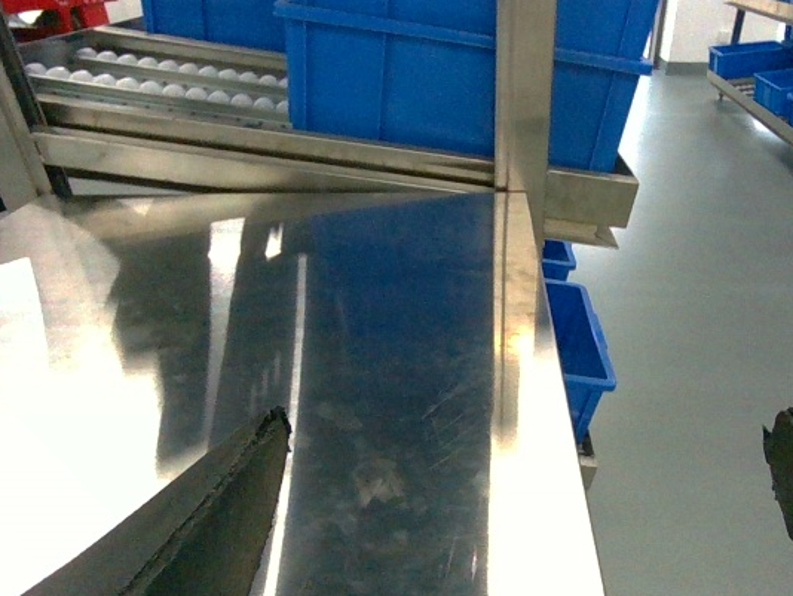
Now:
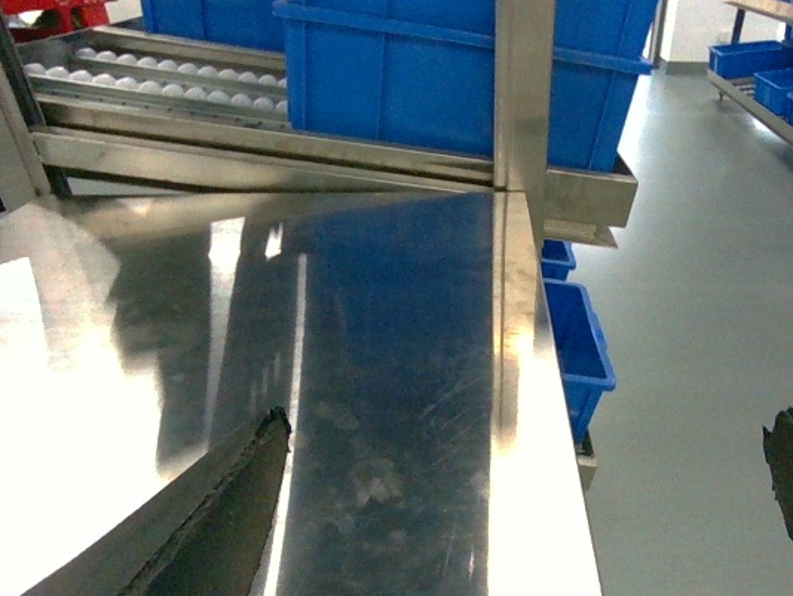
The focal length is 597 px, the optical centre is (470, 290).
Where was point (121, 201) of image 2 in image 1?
[121, 201]
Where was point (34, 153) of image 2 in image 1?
[35, 153]
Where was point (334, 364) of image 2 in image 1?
[336, 365]
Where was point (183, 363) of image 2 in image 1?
[184, 363]
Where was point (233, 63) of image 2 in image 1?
[234, 63]
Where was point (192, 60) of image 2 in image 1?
[192, 60]
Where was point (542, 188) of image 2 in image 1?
[543, 188]
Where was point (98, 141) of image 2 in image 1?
[99, 142]
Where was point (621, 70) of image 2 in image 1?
[622, 71]
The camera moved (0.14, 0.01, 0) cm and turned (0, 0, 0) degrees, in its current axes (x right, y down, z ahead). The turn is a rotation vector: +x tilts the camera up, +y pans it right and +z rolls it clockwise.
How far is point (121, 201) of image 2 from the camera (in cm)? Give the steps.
In image 1: (121, 201)
Lens distortion: small
Corrected for the turn = (121, 201) rotated by (0, 0, 0) degrees = (121, 201)
Parallax in x = 121 - 121 = 0 px, too small to triangulate
Depth: about 73.1 cm
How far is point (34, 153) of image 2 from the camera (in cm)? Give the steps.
In image 1: (35, 153)
Lens distortion: small
Corrected for the turn = (35, 153) rotated by (0, 0, 0) degrees = (35, 153)
Parallax in x = 35 - 34 = 1 px, too small to triangulate
Depth: about 73.1 cm
